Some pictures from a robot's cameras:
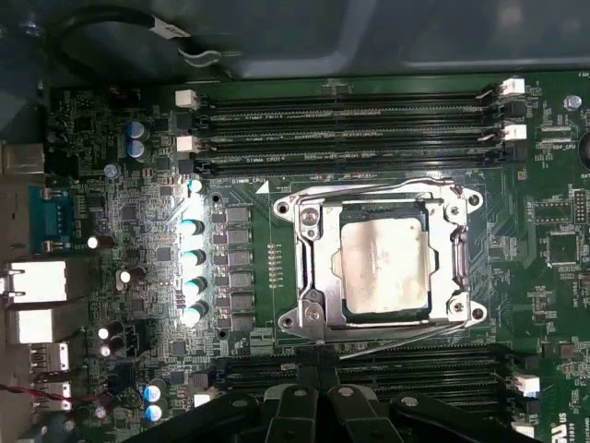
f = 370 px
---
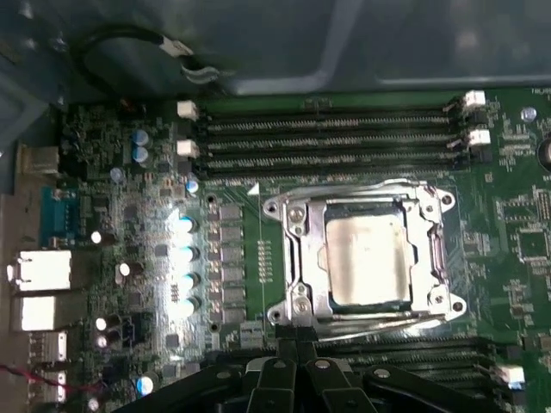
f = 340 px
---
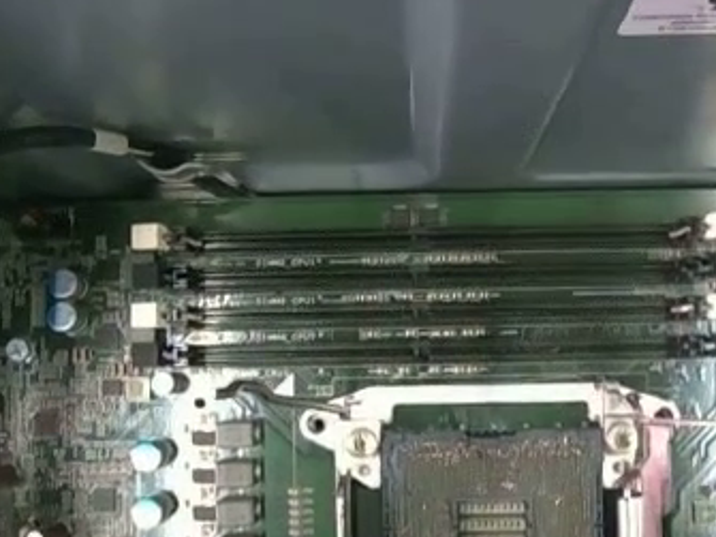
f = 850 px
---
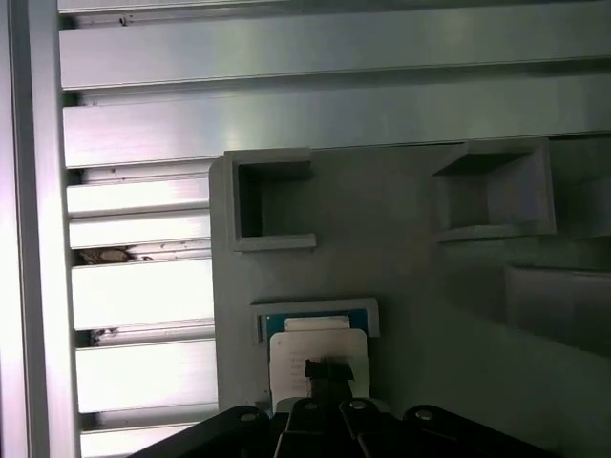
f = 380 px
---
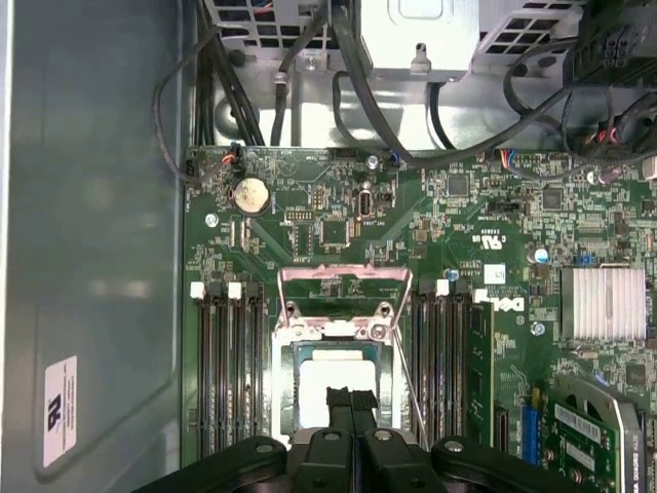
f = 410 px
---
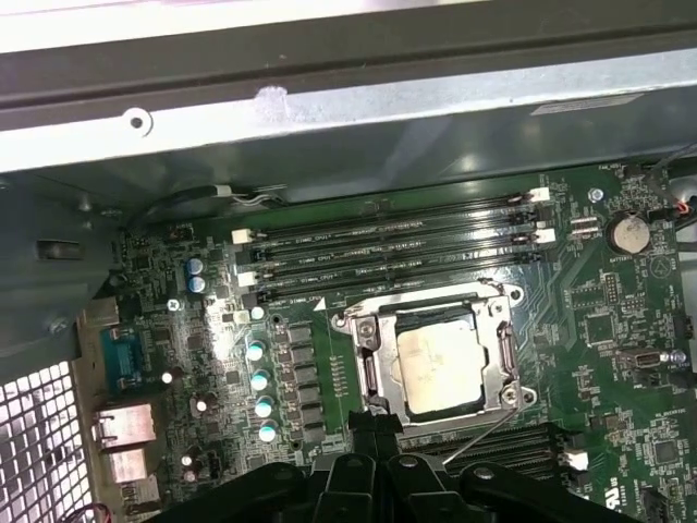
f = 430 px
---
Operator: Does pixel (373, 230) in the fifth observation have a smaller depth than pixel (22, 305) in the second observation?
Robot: nope
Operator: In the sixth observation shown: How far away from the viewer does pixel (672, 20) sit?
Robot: approx. 7.7 cm
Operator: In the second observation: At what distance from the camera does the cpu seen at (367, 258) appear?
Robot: approx. 17.3 cm
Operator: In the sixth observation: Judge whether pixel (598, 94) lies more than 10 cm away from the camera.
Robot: nope
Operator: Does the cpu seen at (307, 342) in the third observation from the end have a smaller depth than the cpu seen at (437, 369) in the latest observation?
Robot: yep
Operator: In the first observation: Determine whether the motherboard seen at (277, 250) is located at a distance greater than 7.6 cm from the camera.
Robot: yep
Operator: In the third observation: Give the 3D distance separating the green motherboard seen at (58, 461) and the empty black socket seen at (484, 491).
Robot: approx. 11.8 cm
